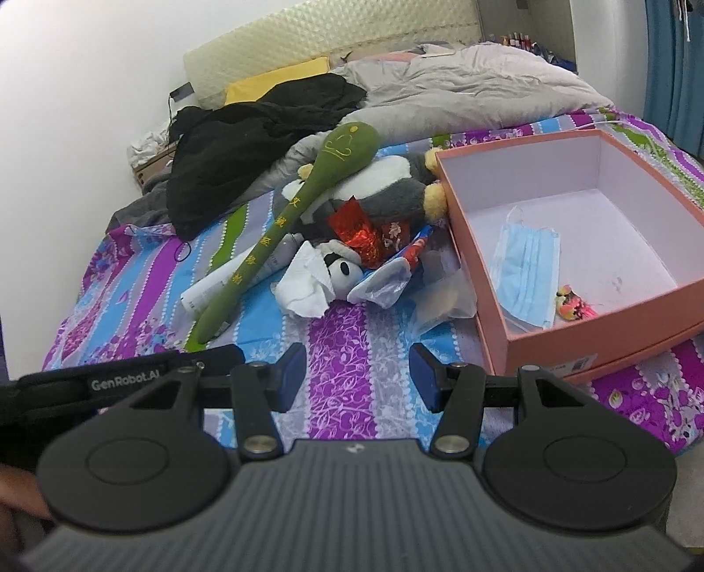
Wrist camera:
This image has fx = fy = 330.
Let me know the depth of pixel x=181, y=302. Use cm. Approx. 53.5 cm.
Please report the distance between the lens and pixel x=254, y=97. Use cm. Approx. 154.7 cm.
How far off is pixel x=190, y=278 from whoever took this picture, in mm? Approx. 593 mm.
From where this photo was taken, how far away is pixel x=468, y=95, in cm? Approx. 70.8 cm.
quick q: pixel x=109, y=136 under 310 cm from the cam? Yep.
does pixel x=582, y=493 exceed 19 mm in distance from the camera Yep.
